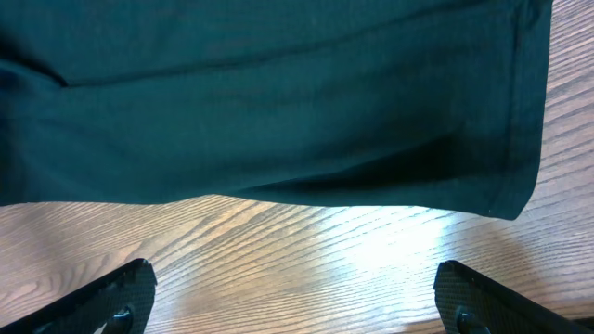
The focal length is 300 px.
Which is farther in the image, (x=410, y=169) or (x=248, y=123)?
(x=248, y=123)

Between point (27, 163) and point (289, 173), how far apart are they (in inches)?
12.64

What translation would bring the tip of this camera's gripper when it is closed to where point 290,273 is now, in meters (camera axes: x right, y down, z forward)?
(-0.004, 0.078, 0.222)

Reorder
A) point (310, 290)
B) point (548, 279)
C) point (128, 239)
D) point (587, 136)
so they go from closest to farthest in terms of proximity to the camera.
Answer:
1. point (587, 136)
2. point (548, 279)
3. point (310, 290)
4. point (128, 239)

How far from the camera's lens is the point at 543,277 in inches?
9.70

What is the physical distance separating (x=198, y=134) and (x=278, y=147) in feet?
0.257

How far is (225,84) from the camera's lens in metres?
0.252

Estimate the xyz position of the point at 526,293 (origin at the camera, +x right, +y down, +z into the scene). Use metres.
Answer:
(0.199, 0.109, 0.255)

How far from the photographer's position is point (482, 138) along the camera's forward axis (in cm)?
21.7

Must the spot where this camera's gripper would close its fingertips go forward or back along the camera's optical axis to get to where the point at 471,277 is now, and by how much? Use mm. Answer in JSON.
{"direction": "back", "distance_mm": 17}

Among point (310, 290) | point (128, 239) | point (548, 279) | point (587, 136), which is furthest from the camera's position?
point (128, 239)

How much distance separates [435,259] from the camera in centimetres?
26.5

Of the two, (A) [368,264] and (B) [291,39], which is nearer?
(B) [291,39]

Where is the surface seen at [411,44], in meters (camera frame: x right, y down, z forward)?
(0.080, -0.084, 0.206)

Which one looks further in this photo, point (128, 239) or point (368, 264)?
point (128, 239)

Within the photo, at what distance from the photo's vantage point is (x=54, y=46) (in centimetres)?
28.3

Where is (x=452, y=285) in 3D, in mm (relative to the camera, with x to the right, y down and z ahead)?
(45, 34, 86)

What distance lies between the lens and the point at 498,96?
0.204 m

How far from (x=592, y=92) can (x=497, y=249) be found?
0.429 feet

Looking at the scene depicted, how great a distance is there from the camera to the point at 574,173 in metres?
0.210

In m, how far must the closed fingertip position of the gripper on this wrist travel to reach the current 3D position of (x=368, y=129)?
0.166

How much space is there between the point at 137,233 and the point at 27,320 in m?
0.331

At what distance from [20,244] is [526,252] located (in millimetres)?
617

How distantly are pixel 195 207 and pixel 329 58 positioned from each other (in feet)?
0.659

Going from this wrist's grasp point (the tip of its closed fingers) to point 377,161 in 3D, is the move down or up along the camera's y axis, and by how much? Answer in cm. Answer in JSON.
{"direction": "up", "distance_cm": 3.8}

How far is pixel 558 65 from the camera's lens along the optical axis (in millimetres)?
189

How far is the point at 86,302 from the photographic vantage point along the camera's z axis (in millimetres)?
66
